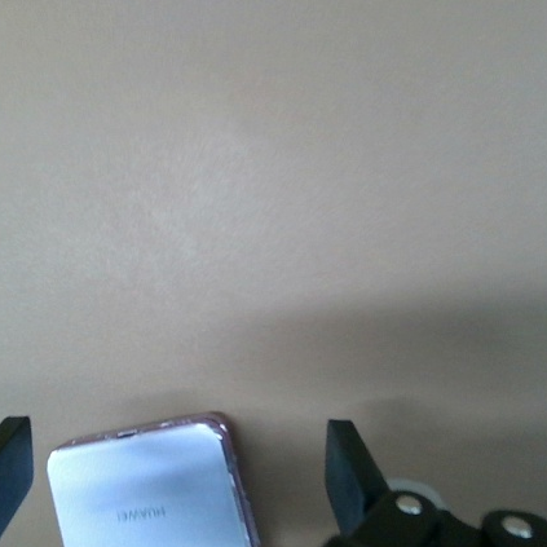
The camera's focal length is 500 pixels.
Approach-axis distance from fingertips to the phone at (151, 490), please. 1.6 cm
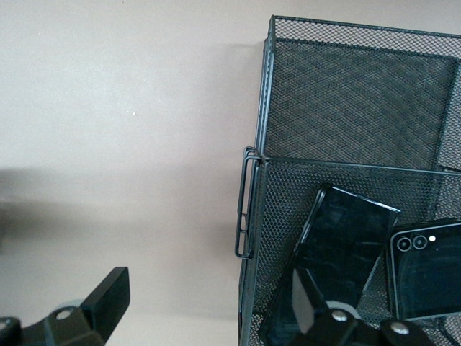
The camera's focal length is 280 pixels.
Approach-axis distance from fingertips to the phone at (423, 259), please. 6.8 cm
